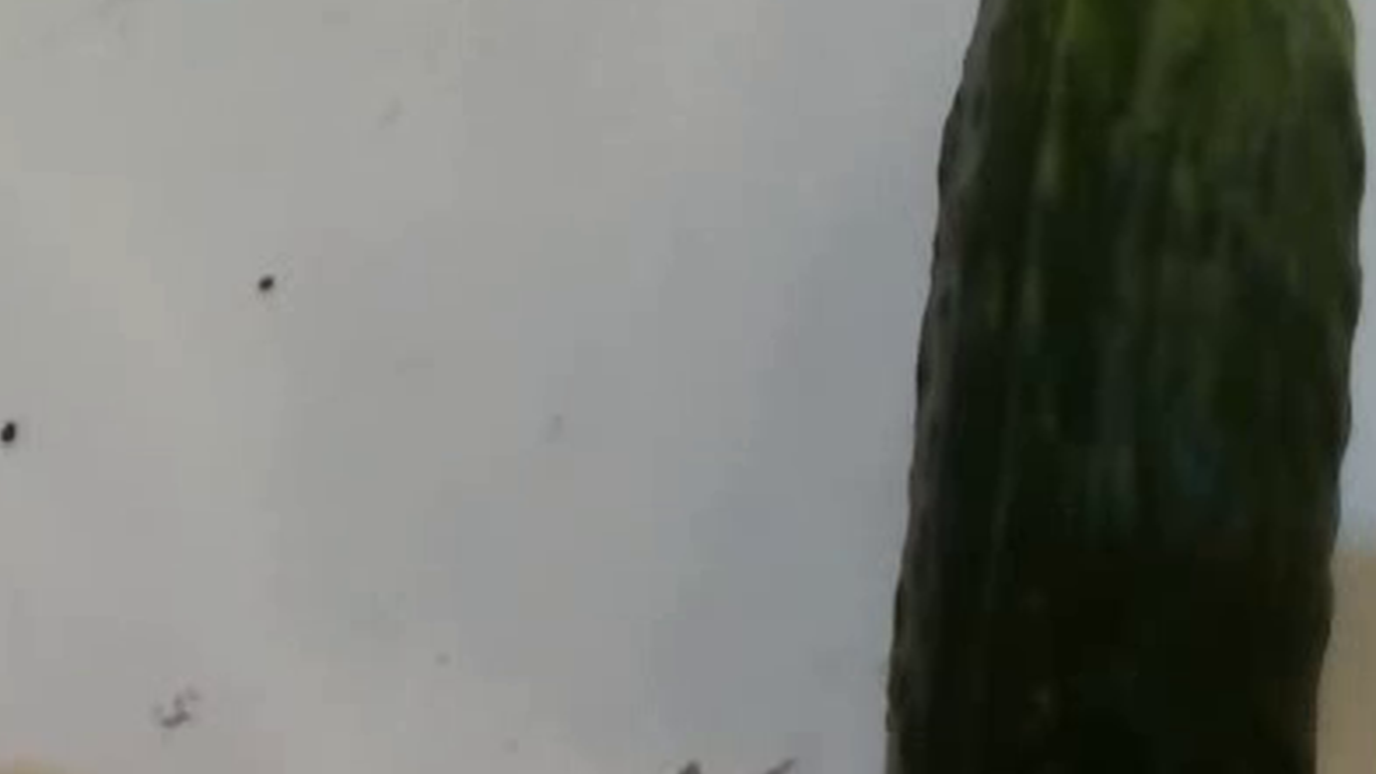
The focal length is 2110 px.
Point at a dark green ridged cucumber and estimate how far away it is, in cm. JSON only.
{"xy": [1150, 173], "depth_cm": 18.5}
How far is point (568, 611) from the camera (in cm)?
25.6
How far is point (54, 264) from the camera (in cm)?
28.0
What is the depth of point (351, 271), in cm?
26.6
